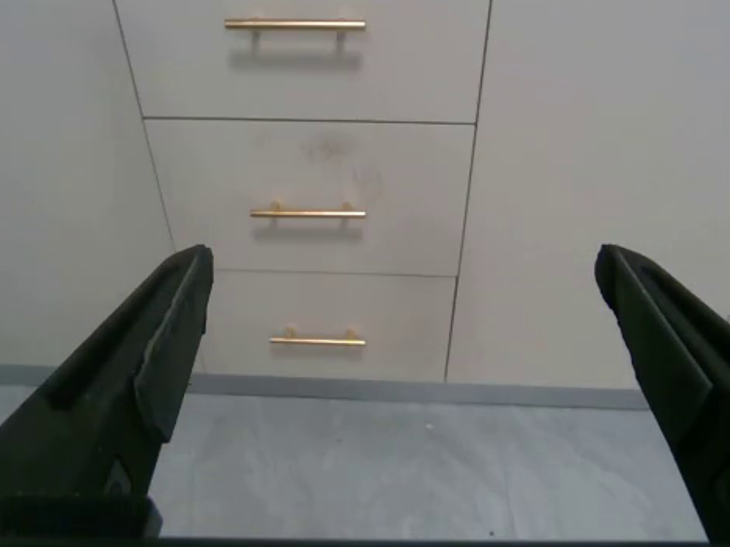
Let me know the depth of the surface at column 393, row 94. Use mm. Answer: 614 millimetres.
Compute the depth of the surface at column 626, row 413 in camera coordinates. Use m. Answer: 0.935 metres.
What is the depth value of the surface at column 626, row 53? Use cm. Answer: 58.4 centimetres.
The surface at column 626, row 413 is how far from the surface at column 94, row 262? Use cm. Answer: 95.1 centimetres.
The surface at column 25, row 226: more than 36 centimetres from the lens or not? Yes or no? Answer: Yes.
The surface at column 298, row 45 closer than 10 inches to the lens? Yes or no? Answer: No.
